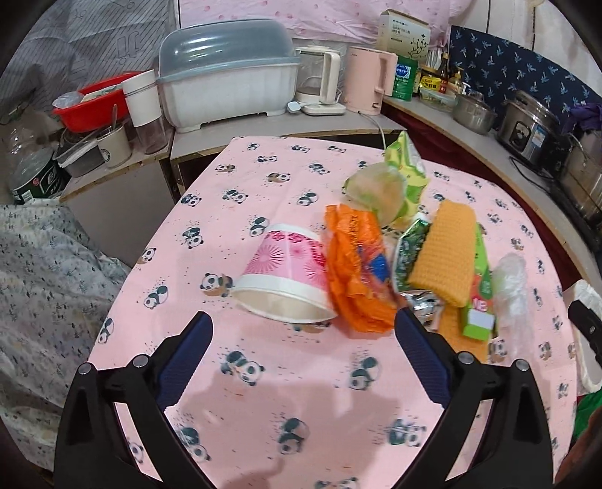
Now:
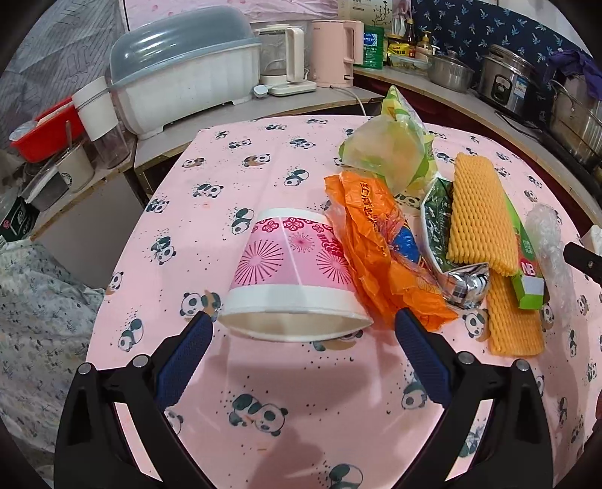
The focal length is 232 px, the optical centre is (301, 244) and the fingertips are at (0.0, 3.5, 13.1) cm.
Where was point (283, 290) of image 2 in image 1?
[279, 282]
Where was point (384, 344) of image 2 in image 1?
[343, 335]
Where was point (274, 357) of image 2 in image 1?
[263, 329]
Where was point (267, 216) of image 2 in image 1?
[277, 229]
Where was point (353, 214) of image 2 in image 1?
[340, 237]
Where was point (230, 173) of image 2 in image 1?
[255, 185]
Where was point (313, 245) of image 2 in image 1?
[305, 255]
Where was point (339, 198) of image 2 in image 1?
[332, 223]
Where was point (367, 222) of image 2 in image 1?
[350, 245]
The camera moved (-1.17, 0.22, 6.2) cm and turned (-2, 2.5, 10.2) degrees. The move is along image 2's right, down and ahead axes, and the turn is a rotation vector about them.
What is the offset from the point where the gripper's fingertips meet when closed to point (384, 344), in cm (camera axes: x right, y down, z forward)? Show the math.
In image 1: (343, 335)
Lens distortion: too large to triangulate
Depth by eye ≈ 13.6 cm
Right of the camera ≈ 5.5 cm
Down from the camera ≈ 6.6 cm
Offset = (right, down, depth) − fingertips = (5.5, 6.6, 13.6) − (0.0, 3.5, 13.1) = (5.5, 3.1, 0.5) cm
Between the fingers? no
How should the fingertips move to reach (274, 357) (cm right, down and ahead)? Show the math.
In image 1: (263, 329)
Lens distortion: too large to triangulate
Depth by eye ≈ 13.6 cm
Right of the camera ≈ -1.7 cm
Down from the camera ≈ 7.3 cm
Offset = (right, down, depth) − fingertips = (-1.7, 7.3, 13.6) − (0.0, 3.5, 13.1) = (-1.7, 3.8, 0.5) cm
Between the fingers? no
